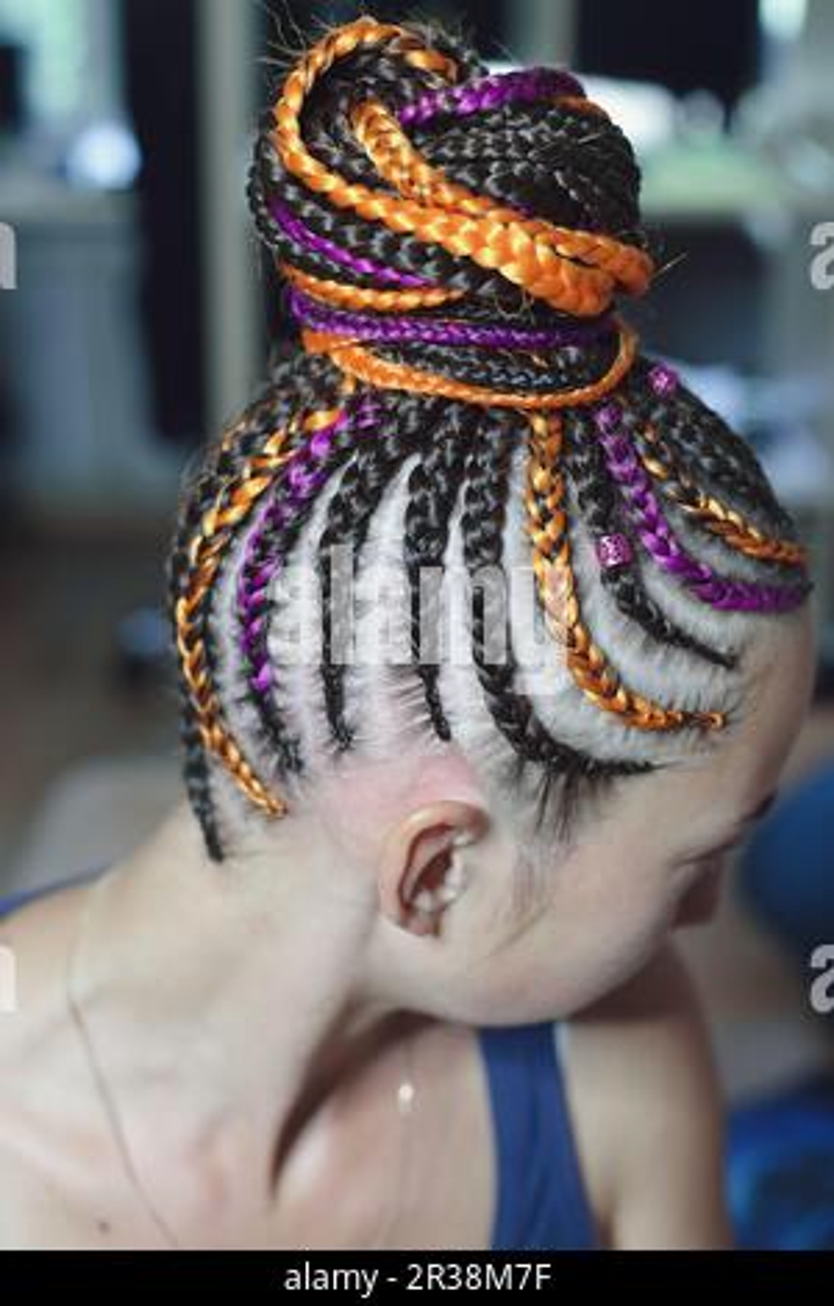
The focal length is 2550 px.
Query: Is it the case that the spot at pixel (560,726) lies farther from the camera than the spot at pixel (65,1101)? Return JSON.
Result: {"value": false}
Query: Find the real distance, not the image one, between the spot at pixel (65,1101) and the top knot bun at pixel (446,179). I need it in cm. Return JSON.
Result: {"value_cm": 40.0}
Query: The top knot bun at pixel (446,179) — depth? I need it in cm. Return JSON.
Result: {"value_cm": 80.4}
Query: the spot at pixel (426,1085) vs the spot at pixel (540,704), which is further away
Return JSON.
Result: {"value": "spot at pixel (426,1085)"}
